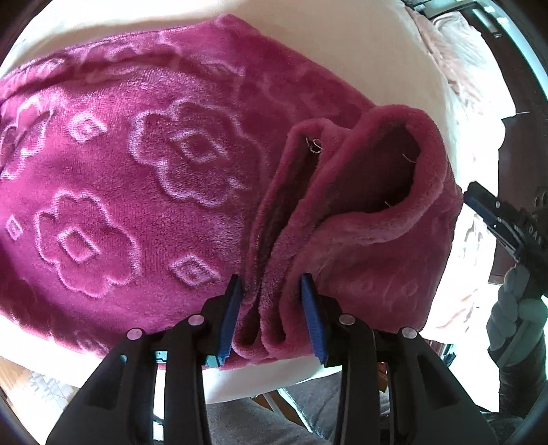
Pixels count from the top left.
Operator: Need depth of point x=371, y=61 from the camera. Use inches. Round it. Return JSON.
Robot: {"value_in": 9}
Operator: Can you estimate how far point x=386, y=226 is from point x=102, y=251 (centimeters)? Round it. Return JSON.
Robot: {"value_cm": 18}
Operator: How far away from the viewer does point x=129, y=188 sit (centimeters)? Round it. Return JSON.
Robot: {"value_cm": 13}
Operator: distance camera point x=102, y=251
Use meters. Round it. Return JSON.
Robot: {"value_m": 0.12}
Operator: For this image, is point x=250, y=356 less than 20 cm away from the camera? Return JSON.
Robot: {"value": true}
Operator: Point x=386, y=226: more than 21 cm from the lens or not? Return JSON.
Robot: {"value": false}
